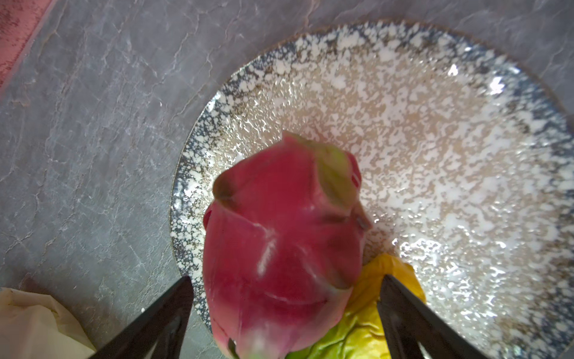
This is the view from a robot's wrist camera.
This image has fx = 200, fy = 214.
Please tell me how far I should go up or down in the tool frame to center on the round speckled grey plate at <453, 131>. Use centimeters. Up 5 centimeters
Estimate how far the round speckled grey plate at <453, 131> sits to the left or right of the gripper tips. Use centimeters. Right 11 centimeters
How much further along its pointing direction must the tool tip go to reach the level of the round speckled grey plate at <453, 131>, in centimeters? 6 centimeters
